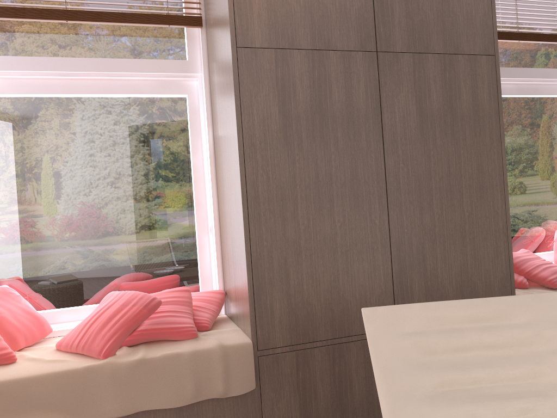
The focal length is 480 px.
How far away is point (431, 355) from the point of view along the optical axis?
1.46 meters

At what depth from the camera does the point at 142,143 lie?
2.66m

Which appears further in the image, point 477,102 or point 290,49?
point 477,102

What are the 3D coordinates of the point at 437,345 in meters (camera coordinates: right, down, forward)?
(0.48, 0.41, 1.46)

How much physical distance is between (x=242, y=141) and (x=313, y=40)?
22.8 inches

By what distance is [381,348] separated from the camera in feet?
4.70

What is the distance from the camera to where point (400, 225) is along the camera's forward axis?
90.7 inches

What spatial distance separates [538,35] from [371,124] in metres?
1.85

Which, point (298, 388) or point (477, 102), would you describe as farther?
point (477, 102)

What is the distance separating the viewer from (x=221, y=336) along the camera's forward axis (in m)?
2.18

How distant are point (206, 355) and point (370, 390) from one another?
31.4 inches

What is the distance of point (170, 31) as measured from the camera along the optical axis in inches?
105

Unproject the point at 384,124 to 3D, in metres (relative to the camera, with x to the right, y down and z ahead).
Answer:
(0.50, -0.40, 2.29)

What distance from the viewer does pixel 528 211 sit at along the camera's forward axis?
3.42 meters

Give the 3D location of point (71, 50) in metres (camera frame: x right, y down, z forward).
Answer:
(-1.08, -0.82, 2.51)

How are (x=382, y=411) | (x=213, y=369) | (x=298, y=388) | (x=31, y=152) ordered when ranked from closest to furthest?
(x=382, y=411), (x=213, y=369), (x=298, y=388), (x=31, y=152)

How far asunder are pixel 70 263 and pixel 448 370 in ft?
6.42

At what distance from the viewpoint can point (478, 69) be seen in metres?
2.45

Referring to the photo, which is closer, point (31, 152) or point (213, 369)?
point (213, 369)

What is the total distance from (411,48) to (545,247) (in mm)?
1994

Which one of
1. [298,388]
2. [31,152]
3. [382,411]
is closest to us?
[382,411]

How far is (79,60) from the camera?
8.20ft

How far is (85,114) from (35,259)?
80cm
